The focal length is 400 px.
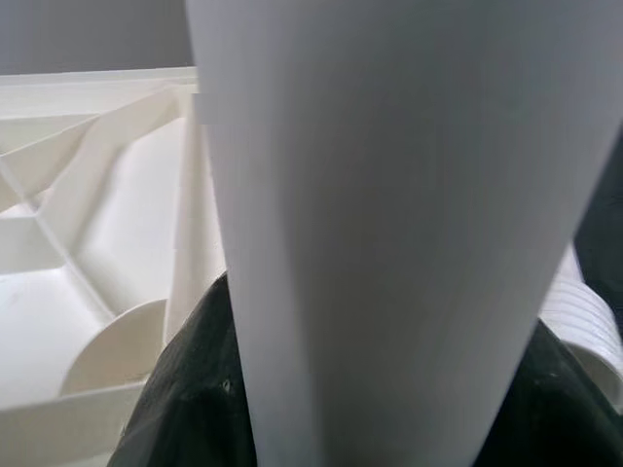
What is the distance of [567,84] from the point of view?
44mm

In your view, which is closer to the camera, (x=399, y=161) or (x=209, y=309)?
(x=399, y=161)

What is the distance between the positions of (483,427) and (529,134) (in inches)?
1.74

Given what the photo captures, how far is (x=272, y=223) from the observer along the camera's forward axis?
0.169 feet

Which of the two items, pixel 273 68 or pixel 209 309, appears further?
pixel 209 309

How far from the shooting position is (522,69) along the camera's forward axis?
0.04 meters

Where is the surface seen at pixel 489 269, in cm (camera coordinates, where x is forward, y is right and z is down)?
(5.4, 2.5, 0.6)

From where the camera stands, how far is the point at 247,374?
6.0 cm

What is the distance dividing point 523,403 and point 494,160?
0.04 m

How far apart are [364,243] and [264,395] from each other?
0.094 feet

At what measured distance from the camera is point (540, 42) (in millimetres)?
41

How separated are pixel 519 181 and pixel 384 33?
0.082ft

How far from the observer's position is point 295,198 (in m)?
0.05

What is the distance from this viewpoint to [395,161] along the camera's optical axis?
0.05 metres

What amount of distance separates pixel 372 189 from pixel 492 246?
0.062 feet

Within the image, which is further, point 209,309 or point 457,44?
point 209,309

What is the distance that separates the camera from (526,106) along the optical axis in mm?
45

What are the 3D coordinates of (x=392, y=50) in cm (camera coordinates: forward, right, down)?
(4.1, 0.8, -1.9)

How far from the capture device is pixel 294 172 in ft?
0.16

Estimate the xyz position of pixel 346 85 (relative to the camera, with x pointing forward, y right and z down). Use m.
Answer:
(0.042, 0.004, -0.015)
